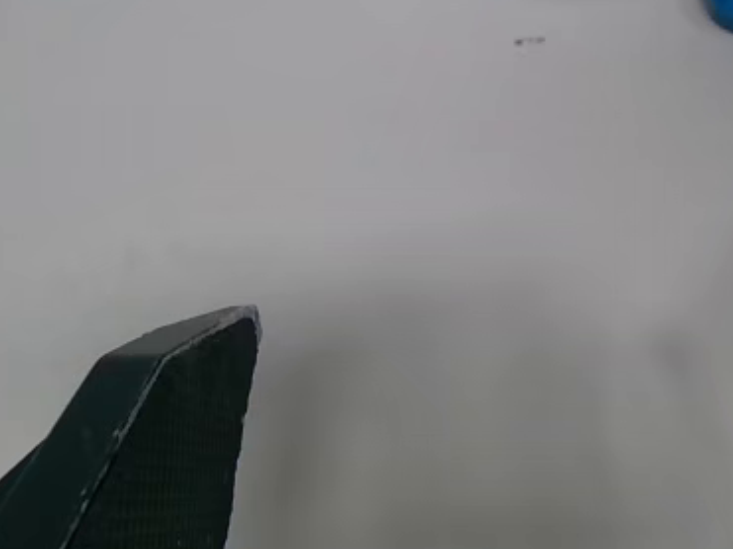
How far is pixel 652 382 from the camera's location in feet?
0.503

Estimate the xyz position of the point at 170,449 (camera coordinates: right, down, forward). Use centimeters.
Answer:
(-1.8, 1.6, 7.6)

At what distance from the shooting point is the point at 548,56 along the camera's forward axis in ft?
0.789

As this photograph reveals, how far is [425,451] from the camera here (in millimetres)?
154

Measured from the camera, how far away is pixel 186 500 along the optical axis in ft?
0.259

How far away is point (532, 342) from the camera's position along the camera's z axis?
16.6cm

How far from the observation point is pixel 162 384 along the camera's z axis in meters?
0.075

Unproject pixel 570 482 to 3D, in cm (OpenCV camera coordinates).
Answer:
(3.8, 3.9, 14.2)

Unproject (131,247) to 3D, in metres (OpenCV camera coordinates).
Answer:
(-0.064, -0.007, 0.223)

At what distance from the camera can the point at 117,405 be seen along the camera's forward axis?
71mm

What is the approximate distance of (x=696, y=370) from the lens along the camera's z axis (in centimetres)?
15.3

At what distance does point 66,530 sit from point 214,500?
2.7 centimetres

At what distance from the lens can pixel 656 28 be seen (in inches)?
9.35
